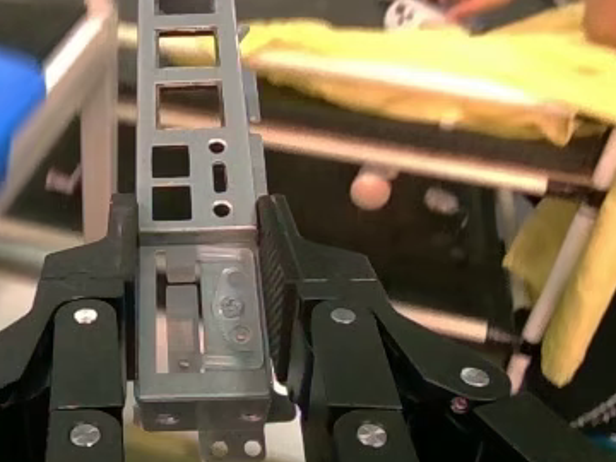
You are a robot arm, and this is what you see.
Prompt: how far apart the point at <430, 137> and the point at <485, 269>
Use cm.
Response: 46.6cm

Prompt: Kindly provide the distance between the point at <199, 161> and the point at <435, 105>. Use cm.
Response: 83.5cm

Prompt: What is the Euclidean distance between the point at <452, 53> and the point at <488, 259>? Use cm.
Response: 50.3cm

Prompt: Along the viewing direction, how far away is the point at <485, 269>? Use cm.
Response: 140.0cm

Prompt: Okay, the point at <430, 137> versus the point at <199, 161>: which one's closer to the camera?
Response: the point at <199, 161>

